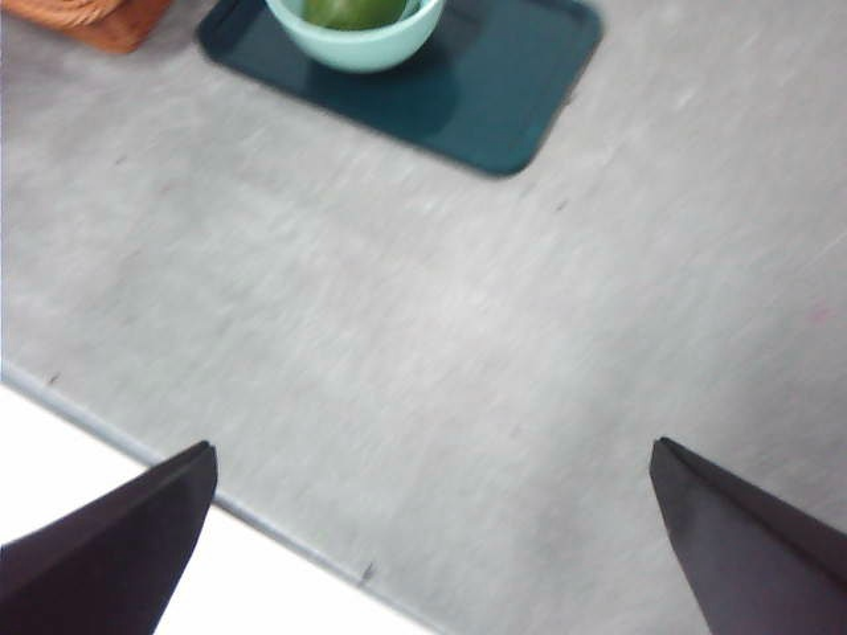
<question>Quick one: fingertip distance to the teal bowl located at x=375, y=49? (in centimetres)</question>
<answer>32.5</answer>
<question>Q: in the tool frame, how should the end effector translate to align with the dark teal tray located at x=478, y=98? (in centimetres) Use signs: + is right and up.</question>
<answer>(+3.0, +6.3)</answer>
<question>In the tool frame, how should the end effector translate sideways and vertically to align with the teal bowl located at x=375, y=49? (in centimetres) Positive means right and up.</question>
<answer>(-3.8, +9.2)</answer>
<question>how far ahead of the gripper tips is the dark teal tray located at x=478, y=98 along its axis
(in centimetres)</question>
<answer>33.4</answer>
